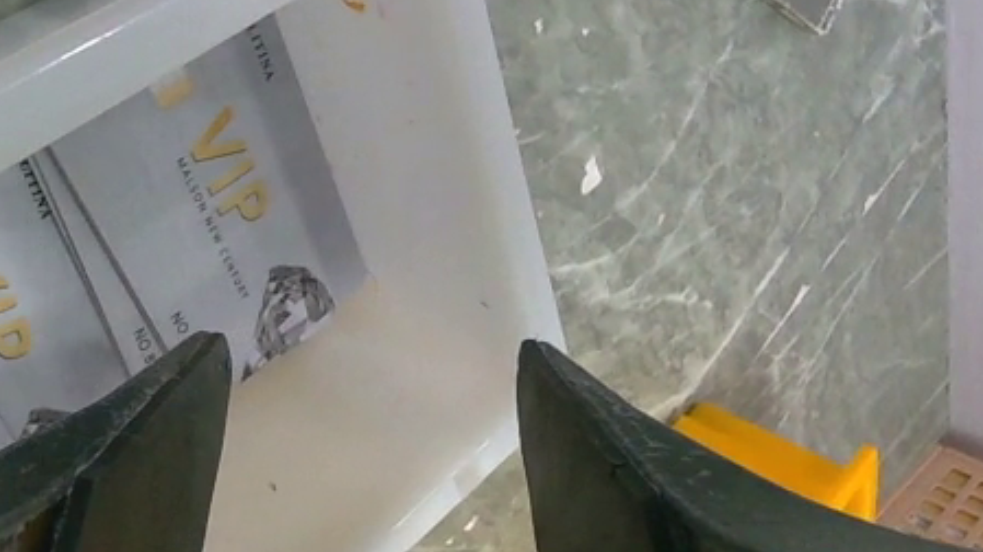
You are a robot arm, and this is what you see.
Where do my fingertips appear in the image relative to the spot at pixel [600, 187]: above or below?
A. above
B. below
B. below
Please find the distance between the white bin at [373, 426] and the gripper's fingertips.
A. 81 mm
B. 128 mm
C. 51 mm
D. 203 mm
C. 51 mm
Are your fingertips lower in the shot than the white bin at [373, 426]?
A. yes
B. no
B. no
